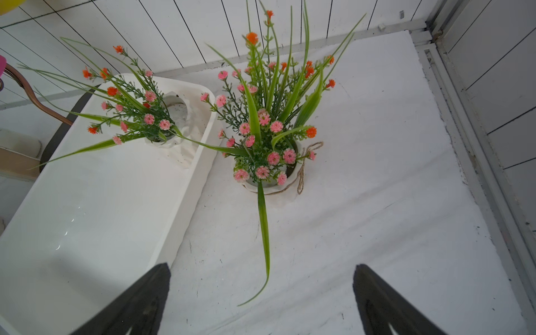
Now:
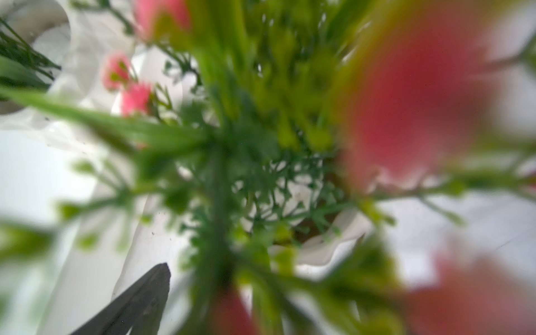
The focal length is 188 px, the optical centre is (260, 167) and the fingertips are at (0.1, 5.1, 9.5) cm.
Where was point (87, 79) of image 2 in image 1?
[190, 130]
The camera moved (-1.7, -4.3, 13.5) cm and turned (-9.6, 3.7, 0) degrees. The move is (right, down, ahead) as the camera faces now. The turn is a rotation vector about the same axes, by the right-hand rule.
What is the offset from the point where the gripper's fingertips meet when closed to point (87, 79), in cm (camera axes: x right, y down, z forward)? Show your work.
Same point in image 1: (190, 130)
Lens distortion: small
Without the rotation = (190, 130) rotated by (9.6, -3.7, 0) degrees = (172, 94)
Disparity in x = 172 - 87 = 85 px
Pixels from centre = 172 - 260 = -88 px
Depth = (focal length * move right - pixels from centre * move ahead) / disparity = (188 * (-1.7) - (-88) * 13.5) / 85 = (-319.6 - (-1188)) / 85 = 868.4 / 85 = 10.2 cm
Right of the camera ~ -9.4 cm
Down from the camera ~ -4.5 cm
From the fingertips = (right, down, depth) - fingertips = (-9.4, -4.5, 10.2) - (0.1, 5.1, 9.5) = (-9.5, -9.6, 0.7) cm
Would the fingertips close on that exact spot? no
